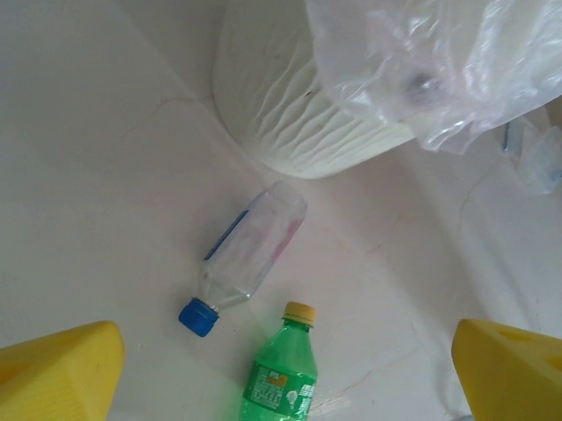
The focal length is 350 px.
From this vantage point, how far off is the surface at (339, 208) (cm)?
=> Maybe 42.1 cm.
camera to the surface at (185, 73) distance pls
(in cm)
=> 38.4 cm, roughly.
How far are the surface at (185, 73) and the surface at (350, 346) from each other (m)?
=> roughly 0.358 m
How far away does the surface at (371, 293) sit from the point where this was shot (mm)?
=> 411 mm.
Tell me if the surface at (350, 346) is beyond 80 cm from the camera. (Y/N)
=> N.
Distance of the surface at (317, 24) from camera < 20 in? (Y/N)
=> Y.
